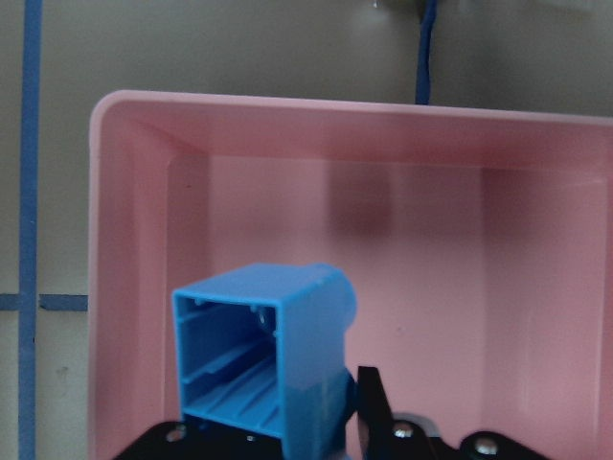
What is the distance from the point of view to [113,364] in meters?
0.196

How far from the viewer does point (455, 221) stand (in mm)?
301

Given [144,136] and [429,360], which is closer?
[144,136]

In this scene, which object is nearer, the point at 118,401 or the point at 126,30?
the point at 118,401

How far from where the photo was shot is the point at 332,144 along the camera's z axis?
0.247 m

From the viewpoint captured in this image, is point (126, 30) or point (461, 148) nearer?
point (461, 148)

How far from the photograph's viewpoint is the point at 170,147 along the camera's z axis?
0.261 metres

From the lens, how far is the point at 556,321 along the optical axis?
31.1 cm

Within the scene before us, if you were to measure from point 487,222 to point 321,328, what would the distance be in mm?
200

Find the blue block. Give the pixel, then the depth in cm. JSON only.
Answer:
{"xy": [262, 359], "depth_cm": 17.7}

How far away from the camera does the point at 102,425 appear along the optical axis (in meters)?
0.185

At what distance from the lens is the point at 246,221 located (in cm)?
28.4

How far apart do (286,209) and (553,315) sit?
0.659 ft

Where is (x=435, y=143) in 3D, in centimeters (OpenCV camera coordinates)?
(6.8, -4.8, 24.1)

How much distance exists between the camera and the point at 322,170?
289 millimetres

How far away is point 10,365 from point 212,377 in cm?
19.7

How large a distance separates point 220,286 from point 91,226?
0.062 metres

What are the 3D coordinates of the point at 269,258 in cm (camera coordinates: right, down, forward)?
(-2.5, 1.7, 28.7)
